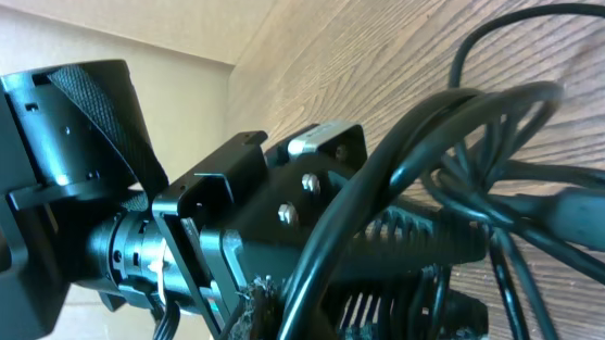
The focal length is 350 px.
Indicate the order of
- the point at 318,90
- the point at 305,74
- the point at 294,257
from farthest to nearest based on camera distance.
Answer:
the point at 305,74 > the point at 318,90 > the point at 294,257

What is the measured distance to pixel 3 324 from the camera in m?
0.15

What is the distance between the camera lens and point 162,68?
90.7cm

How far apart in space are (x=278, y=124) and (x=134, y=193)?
439 millimetres

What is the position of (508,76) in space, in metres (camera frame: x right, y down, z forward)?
(0.136, -0.062, 0.236)

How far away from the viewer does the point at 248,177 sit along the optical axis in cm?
13.7

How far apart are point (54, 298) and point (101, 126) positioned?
0.285 feet

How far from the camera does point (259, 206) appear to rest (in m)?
0.12

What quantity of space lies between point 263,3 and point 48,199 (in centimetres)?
62.2

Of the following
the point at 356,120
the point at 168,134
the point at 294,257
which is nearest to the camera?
the point at 294,257

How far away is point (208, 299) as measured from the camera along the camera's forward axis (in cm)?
12.9

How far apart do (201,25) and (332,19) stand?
404 mm

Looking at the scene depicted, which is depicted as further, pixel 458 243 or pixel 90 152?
pixel 90 152

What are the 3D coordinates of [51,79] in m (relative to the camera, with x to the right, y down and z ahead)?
(-0.108, -0.039, 0.147)

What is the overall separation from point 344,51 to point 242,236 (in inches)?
14.34

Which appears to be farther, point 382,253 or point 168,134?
point 168,134

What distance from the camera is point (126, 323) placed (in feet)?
2.49

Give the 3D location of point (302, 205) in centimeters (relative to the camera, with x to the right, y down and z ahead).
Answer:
(0.0, 1.3, 12.9)

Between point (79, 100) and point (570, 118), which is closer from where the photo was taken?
point (79, 100)

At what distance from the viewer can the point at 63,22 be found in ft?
2.59

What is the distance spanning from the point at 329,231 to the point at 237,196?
0.06m

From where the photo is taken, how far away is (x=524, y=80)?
227 millimetres

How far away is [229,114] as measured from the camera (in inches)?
36.29
